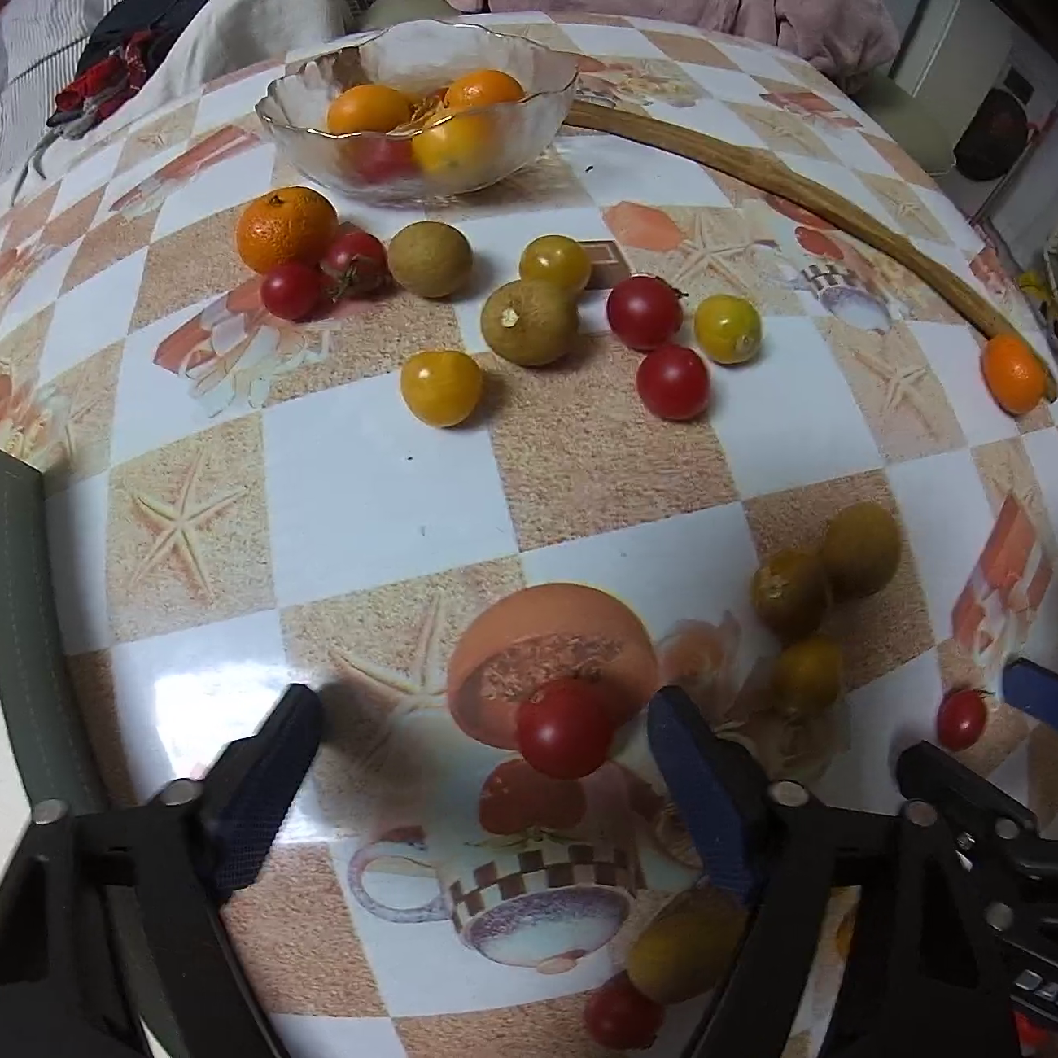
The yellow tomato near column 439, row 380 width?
Close to 0.021m.

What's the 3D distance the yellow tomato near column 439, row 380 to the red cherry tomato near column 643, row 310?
That's roughly 0.062m.

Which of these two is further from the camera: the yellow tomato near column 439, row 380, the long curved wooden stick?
The long curved wooden stick lies farther out.

